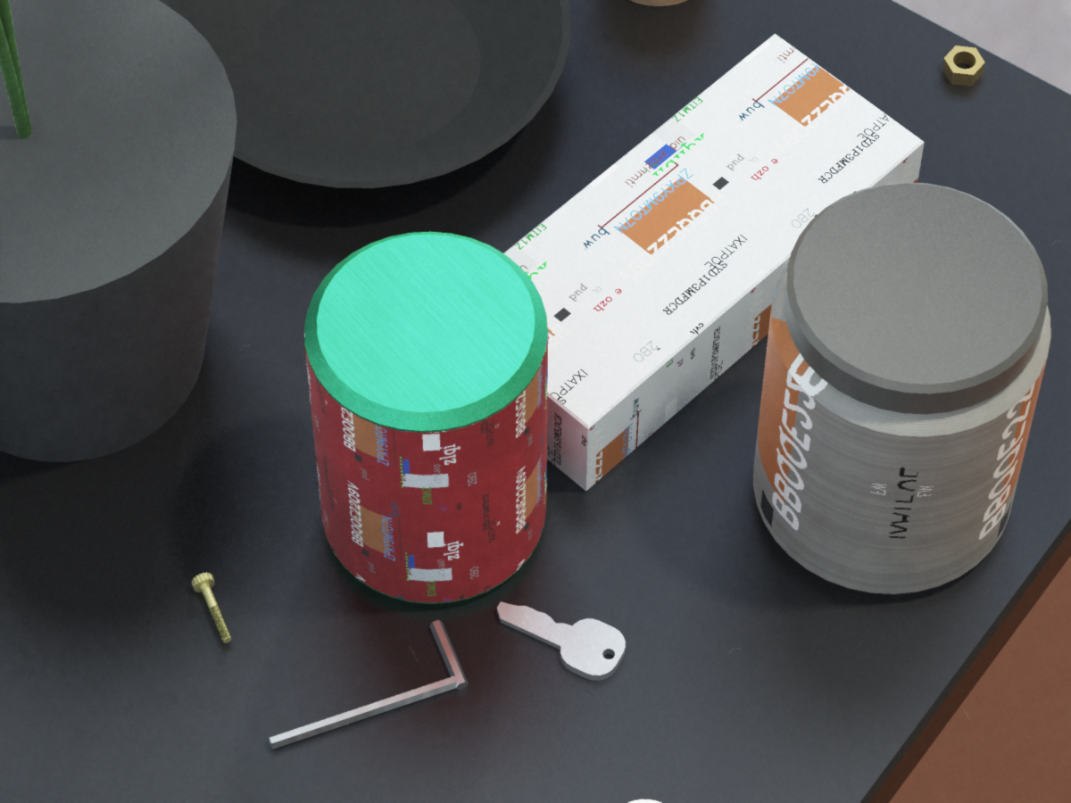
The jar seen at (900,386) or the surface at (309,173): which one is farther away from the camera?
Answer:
the surface at (309,173)
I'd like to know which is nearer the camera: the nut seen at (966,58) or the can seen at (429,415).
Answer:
the can
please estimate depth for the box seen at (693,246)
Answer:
107.1 cm
